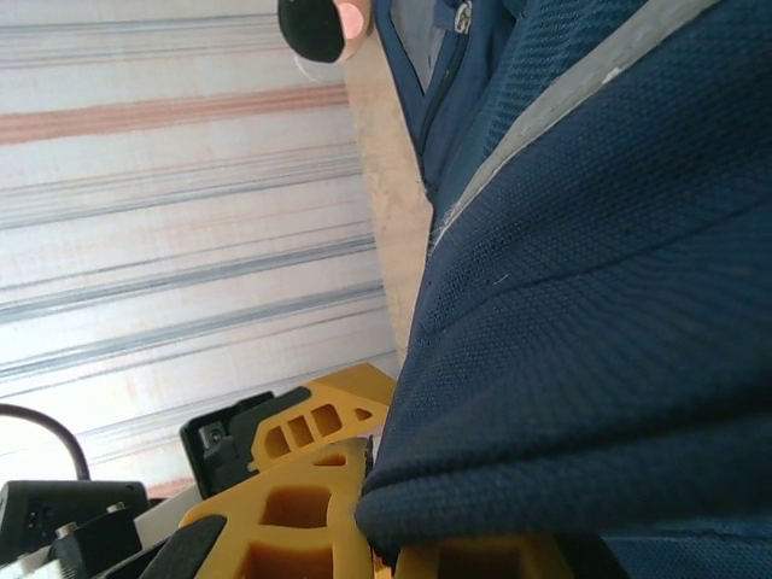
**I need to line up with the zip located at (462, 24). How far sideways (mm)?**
Approximately 34 millimetres right.

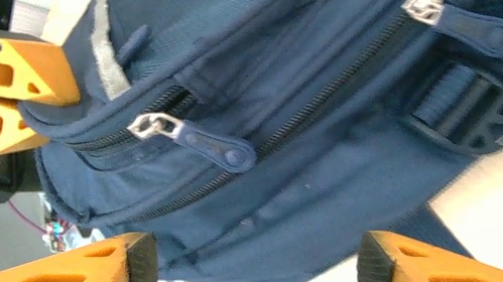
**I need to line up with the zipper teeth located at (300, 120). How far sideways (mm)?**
Approximately 17 millimetres right.

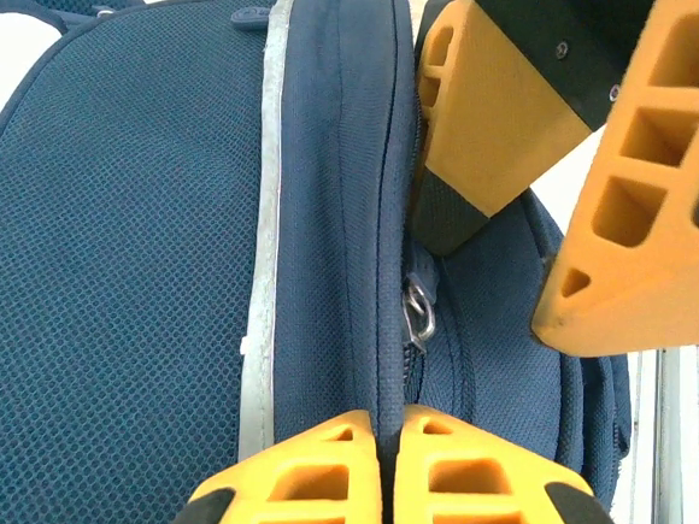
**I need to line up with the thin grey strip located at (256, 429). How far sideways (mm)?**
Approximately 29 millimetres left.

